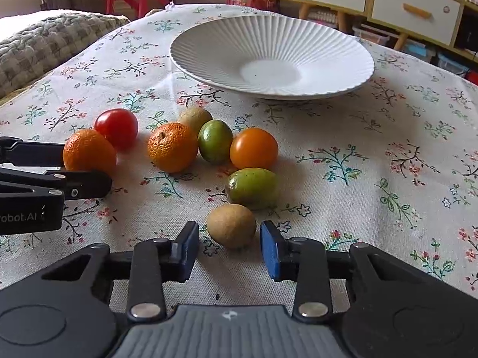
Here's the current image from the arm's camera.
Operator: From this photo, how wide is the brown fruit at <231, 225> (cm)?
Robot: 2.8 cm
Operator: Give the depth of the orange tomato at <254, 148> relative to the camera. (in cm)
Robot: 18.8 cm
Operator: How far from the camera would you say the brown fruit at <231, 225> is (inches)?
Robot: 5.9 in
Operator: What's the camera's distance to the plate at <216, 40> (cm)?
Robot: 31.7 cm
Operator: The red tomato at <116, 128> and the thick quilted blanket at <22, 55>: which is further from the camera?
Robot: the thick quilted blanket
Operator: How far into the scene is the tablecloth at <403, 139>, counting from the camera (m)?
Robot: 0.228 m
